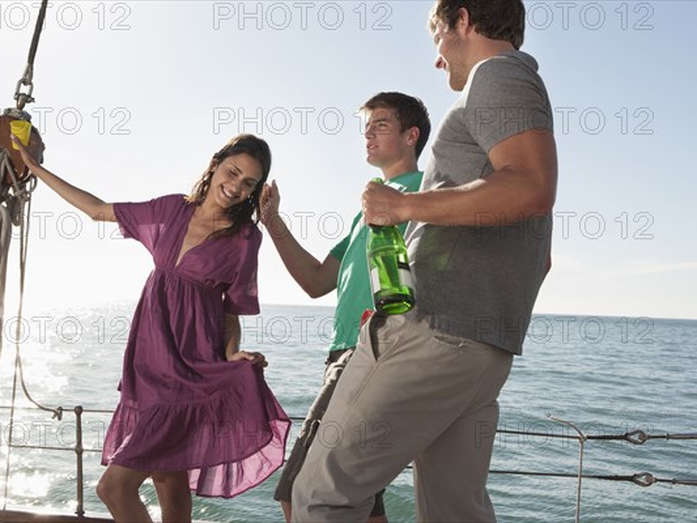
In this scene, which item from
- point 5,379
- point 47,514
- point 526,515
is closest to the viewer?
point 47,514

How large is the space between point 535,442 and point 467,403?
50.2ft

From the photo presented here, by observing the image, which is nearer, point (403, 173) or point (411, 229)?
point (411, 229)

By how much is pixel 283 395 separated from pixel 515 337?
19692mm

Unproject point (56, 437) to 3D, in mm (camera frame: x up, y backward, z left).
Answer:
(-3653, -15960, 6056)

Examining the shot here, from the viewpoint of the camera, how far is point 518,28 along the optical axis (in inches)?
62.0

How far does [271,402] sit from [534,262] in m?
1.26

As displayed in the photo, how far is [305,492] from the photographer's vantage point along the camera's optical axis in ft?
4.66

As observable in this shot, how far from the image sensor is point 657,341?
6314 cm

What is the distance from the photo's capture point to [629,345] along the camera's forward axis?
182ft

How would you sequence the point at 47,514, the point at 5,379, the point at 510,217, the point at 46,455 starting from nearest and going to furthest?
the point at 510,217, the point at 47,514, the point at 46,455, the point at 5,379

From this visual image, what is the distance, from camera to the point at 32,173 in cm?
240

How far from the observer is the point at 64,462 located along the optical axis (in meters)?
13.8

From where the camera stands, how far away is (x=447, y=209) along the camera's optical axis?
136 centimetres

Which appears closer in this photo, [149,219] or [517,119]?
[517,119]

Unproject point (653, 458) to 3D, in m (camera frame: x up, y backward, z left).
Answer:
(-4.04, -15.87, -6.25)

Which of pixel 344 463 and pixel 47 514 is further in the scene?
pixel 47 514

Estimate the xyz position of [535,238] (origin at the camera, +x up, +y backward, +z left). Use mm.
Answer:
(45, -1516, -367)

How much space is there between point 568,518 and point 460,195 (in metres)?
10.6

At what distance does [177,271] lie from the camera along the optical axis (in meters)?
2.49

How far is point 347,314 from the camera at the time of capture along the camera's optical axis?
2.33 meters

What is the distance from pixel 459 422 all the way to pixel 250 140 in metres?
1.37

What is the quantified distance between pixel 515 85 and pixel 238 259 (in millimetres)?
1350
